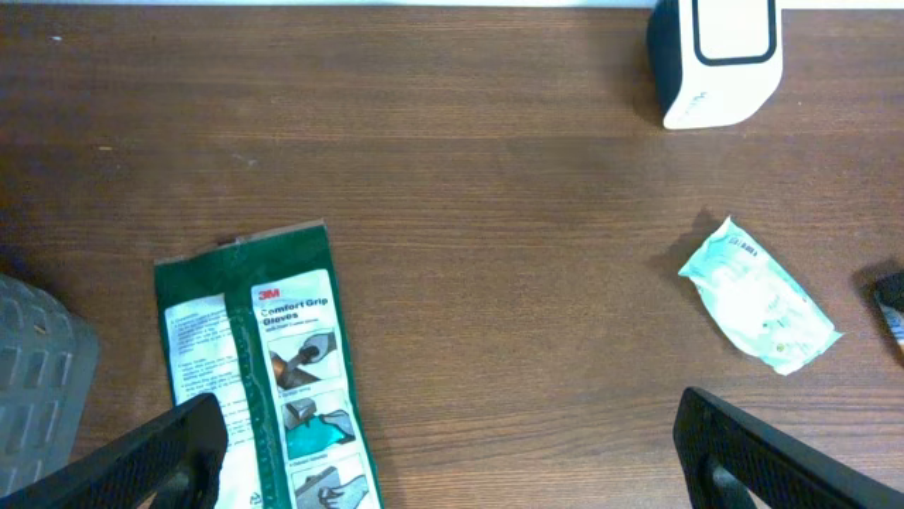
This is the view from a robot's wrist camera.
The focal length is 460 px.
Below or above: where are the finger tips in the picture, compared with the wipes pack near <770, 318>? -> below
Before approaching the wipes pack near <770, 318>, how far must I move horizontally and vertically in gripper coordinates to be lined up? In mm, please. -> 258mm to the right, 137mm down
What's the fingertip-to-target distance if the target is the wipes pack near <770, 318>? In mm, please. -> 377mm
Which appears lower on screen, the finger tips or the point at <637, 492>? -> the point at <637, 492>
